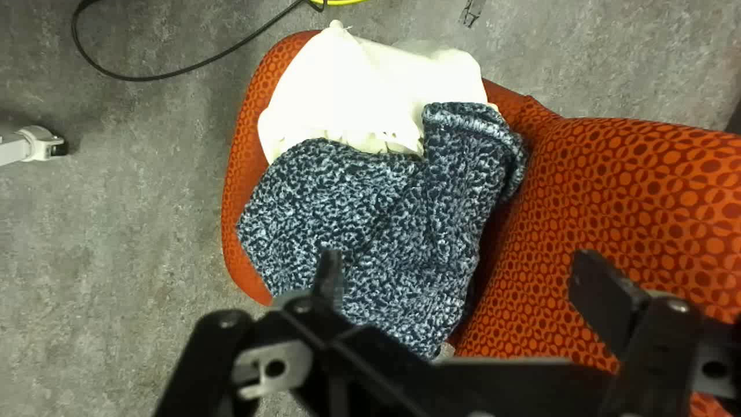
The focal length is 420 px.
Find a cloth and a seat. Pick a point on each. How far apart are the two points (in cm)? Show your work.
Cloth: at (392, 207), depth ≈ 59.3 cm
Seat: at (628, 194), depth ≈ 41.7 cm
Offset across the image ≈ 22.5 cm
Depth offset = 59.3 − 41.7 = 17.6 cm
Total distance = √(offset across the image² + depth offset²) = √(22.5² + 17.6²) = 28.6 cm
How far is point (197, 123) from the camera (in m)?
1.183
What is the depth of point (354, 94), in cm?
60.0
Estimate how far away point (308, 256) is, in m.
0.607
